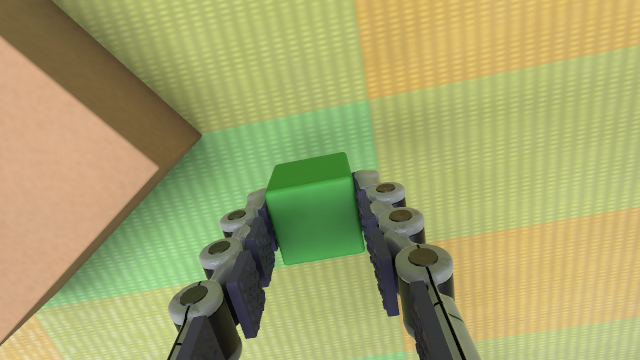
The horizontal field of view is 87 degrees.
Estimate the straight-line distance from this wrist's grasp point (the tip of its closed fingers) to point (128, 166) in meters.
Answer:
0.117

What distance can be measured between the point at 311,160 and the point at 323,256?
0.156ft

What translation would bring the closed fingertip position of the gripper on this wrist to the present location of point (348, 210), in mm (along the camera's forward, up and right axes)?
(-6, 4, 14)

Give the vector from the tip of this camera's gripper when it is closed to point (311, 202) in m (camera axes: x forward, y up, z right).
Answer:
(-0.008, 0.008, -0.002)

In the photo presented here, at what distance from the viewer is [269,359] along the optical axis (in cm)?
34.9

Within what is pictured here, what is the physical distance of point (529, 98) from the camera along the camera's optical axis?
0.822ft

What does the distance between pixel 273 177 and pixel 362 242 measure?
0.050m

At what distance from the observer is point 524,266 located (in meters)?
0.306

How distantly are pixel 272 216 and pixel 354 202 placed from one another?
0.036 meters

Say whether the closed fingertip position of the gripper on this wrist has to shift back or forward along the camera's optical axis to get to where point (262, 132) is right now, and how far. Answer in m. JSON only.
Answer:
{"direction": "forward", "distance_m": 0.111}

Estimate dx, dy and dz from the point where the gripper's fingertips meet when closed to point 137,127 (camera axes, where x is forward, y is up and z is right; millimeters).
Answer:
(52, 49, -108)

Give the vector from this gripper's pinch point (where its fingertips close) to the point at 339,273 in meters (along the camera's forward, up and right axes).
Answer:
(0.160, -0.069, 0.020)

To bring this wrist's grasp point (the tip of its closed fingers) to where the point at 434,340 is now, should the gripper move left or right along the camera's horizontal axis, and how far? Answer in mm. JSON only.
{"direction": "right", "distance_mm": 25}

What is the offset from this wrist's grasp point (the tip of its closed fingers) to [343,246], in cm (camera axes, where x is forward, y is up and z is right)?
(0.0, -1.3, 1.2)

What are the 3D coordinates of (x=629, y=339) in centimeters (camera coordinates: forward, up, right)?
(34.0, -16.2, 31.4)

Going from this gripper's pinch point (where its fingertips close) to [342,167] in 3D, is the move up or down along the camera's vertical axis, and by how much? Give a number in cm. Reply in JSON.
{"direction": "up", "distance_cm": 2.3}

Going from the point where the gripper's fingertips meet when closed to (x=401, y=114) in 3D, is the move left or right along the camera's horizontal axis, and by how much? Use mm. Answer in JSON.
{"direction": "right", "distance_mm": 64}

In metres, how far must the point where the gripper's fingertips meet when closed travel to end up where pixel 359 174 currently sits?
0.028

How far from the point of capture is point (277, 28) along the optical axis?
0.232 m

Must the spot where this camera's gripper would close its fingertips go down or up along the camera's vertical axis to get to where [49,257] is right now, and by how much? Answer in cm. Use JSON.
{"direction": "down", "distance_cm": 3.2}
